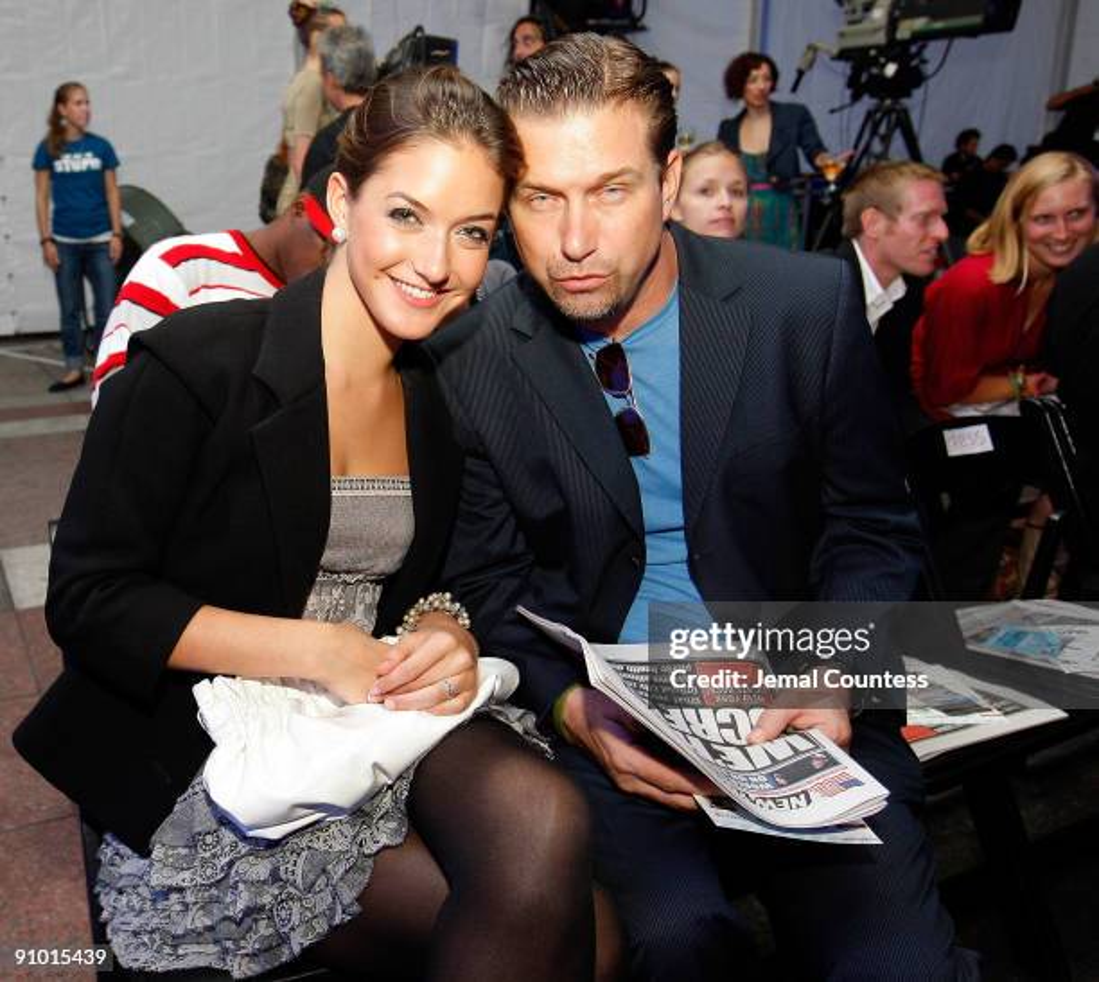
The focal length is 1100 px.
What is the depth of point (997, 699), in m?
2.19
